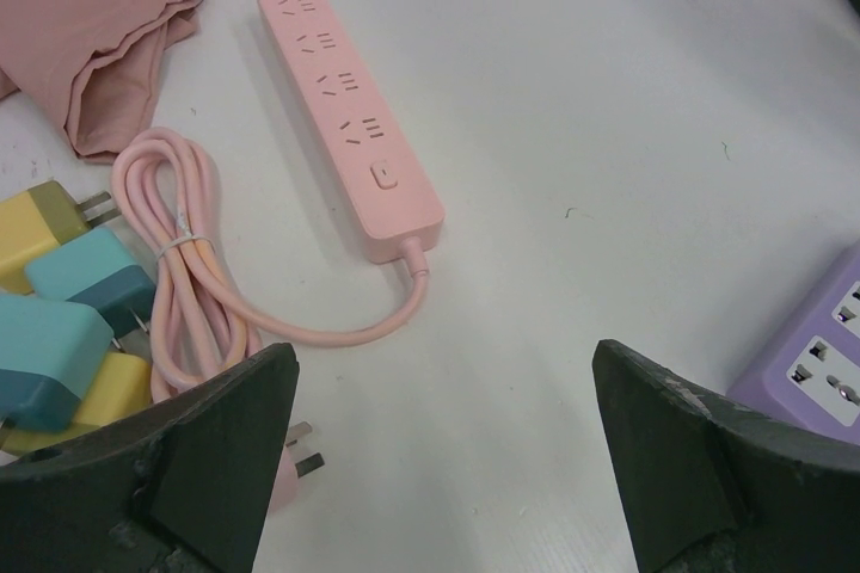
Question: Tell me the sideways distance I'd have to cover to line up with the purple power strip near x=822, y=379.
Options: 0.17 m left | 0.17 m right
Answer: 0.17 m right

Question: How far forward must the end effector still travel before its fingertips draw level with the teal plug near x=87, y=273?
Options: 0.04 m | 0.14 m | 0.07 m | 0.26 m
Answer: 0.07 m

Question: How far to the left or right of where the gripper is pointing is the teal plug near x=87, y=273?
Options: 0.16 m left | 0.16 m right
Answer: 0.16 m left

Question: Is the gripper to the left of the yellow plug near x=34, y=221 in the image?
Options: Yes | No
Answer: No

